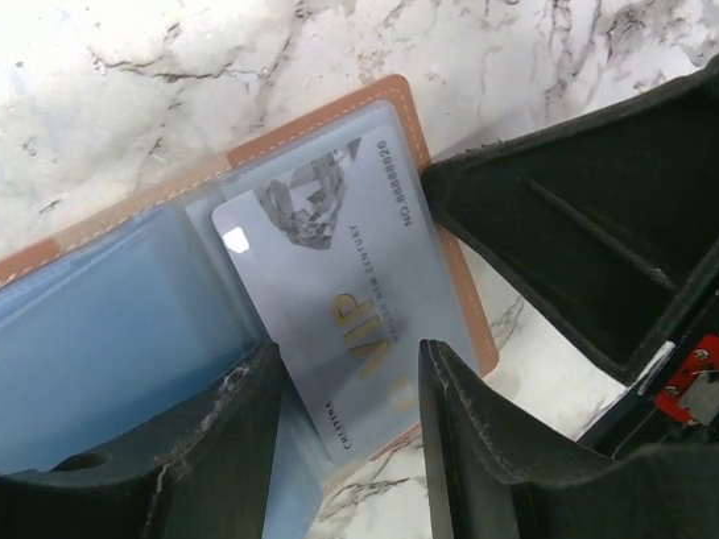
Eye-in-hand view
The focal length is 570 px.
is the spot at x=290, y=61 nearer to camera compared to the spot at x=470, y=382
no
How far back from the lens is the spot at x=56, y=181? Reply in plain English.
In camera coordinates, the spot at x=56, y=181 has a depth of 4.8 inches.
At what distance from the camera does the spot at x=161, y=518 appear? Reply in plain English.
The spot at x=161, y=518 appears at a camera distance of 2.5 inches.
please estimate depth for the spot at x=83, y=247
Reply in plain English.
From the lens, the spot at x=83, y=247 is about 5.0 inches away.
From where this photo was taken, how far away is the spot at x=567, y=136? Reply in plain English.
The camera sees the spot at x=567, y=136 at a depth of 5.0 inches.
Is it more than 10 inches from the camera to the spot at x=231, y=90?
no
